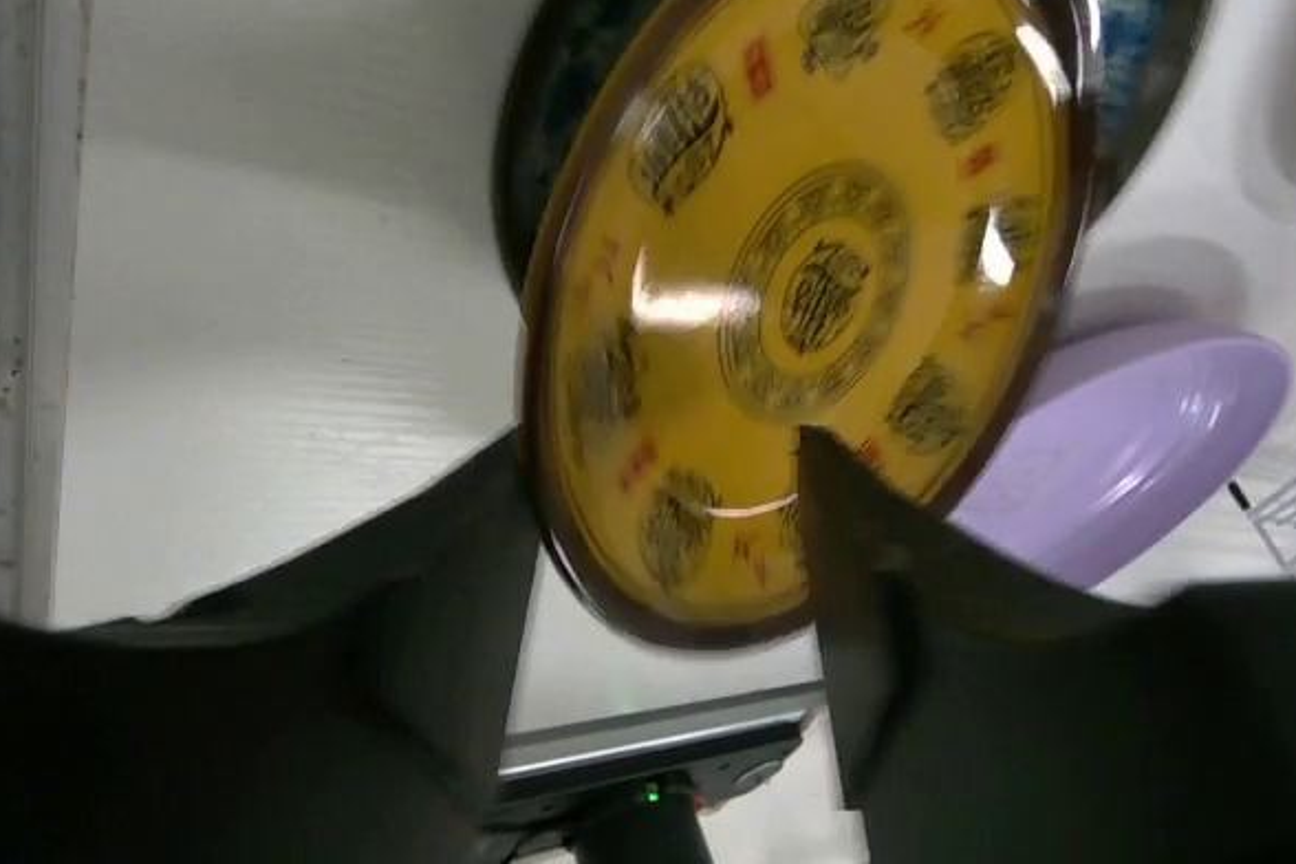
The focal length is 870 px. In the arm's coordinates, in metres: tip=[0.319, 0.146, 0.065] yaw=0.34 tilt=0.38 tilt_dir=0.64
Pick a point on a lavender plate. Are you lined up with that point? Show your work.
Lavender plate: at (1142, 417)
Going straight down, the gripper lands at: (663, 433)
Gap right in the picture: about 0.212 m
Gap up in the picture: about -0.140 m
Picture right, in the arm's axes = (cos(yaw), sin(yaw)) = (cos(0.34), sin(0.34)) = (0.943, 0.333)
Picture up, in the arm's axes = (-sin(yaw), cos(yaw)) = (-0.333, 0.943)
Move = gap right * picture right + gap up * picture up = 0.212 * (0.943, 0.333) + (-0.140) * (-0.333, 0.943) = (0.247, -0.061) m
Target = tip + move = (0.319, 0.146) + (0.247, -0.061) = (0.566, 0.085) m
Length of the move = sqrt(0.247^2 + (-0.061)^2) = 0.254 m
Lined up (within 0.02 m)? 0.254 >= 0.02, so no
